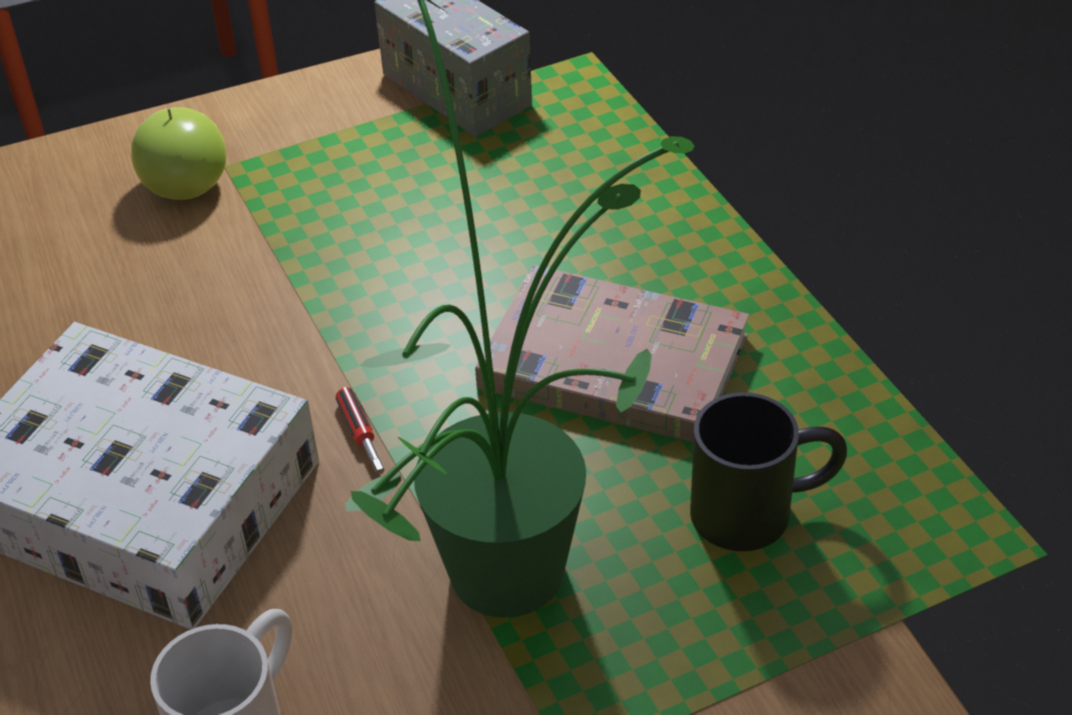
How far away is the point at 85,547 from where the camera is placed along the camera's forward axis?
3.508 ft

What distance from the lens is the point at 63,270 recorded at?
52.55 inches

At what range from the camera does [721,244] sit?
1330 mm

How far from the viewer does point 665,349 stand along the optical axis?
47.94 inches

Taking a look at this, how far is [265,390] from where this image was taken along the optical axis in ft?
3.753

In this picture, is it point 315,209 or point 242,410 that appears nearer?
point 242,410

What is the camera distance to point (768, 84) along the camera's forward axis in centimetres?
299.0

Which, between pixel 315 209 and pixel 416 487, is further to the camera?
pixel 315 209

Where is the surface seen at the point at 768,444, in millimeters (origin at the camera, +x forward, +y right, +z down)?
(1122, 155, 58)

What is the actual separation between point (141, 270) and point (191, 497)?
1.027 feet

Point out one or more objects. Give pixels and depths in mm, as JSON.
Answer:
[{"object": "box", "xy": [468, 55], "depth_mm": 1391}, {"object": "screwdriver", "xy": [358, 424], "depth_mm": 1185}]

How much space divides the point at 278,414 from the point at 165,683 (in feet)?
0.702

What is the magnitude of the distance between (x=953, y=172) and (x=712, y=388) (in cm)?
173.9

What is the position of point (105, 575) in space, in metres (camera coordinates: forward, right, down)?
(1.083, -0.276, 0.140)

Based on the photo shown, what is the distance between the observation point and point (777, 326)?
49.67 inches

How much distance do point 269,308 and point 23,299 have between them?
195 mm

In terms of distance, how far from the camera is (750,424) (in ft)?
3.662
